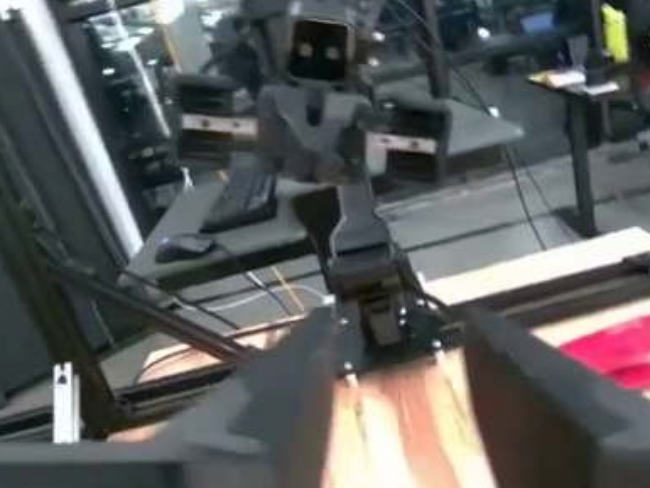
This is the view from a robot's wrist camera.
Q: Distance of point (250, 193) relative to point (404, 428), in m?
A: Approx. 0.744 meters.
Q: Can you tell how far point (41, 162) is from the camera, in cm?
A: Approx. 297.2 centimeters.
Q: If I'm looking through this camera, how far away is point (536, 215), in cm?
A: Approx. 296.2 centimeters.
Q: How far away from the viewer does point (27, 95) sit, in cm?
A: Approx. 291.5 centimeters.
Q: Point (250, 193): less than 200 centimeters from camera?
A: Yes.
